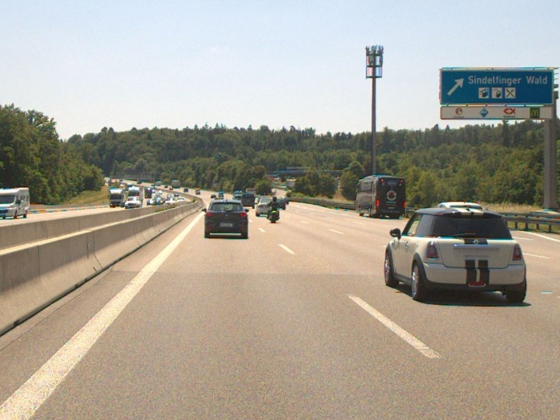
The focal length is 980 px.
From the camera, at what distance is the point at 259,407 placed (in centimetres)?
738

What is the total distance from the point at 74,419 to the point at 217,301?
7.95 m

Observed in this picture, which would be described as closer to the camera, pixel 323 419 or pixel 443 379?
pixel 323 419

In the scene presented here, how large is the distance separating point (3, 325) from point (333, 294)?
676 centimetres

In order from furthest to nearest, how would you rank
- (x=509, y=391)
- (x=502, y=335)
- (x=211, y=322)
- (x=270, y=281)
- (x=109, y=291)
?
(x=270, y=281)
(x=109, y=291)
(x=211, y=322)
(x=502, y=335)
(x=509, y=391)

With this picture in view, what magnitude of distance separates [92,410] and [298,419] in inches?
59.9

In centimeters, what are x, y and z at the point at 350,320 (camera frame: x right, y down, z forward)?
(90, 135, 1268)

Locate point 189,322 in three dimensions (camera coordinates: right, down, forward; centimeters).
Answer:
(-114, 135, 1241)

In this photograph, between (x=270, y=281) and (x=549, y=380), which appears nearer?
(x=549, y=380)

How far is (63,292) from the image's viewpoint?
14.9m

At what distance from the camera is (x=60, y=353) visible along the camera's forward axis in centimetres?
982

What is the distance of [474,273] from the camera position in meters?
13.8

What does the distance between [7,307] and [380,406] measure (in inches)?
217

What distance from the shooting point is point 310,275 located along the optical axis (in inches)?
790

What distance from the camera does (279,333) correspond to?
11.5m

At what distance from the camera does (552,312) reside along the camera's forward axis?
14075 millimetres

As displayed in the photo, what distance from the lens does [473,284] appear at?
1372 centimetres

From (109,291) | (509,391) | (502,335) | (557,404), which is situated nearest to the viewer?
(557,404)

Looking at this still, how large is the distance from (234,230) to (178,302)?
21.8 metres

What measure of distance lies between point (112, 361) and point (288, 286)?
8323 millimetres

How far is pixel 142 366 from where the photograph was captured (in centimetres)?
912

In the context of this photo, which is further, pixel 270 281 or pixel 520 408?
pixel 270 281

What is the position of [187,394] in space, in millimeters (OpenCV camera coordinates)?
(-740, 1398, 7825)
